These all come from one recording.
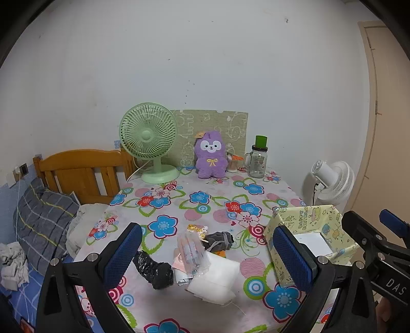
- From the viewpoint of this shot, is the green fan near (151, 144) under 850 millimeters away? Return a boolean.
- true
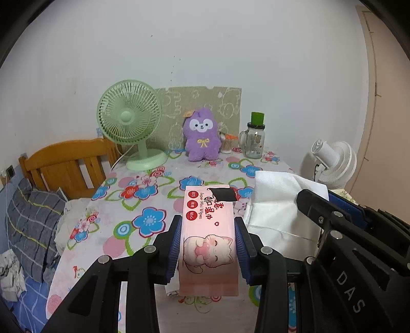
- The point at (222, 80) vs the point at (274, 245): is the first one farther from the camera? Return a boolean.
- true
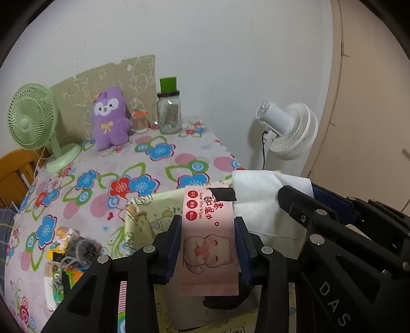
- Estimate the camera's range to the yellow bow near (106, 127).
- 409 millimeters
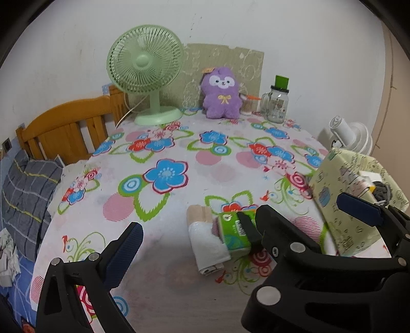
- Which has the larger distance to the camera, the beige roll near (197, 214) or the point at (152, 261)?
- the beige roll near (197, 214)
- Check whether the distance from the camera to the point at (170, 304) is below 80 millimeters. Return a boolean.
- false
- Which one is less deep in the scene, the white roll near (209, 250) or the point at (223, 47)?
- the white roll near (209, 250)
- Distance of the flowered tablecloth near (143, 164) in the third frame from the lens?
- 376 millimeters
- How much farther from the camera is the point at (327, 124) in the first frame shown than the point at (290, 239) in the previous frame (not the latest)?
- 624 millimeters
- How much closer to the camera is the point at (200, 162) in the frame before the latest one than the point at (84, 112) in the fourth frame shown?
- 127 millimeters
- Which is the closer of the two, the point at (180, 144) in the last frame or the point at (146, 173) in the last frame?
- the point at (146, 173) in the last frame
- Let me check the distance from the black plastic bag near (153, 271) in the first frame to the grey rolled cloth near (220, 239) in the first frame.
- 159 millimeters
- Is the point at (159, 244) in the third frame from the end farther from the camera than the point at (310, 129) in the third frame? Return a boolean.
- false
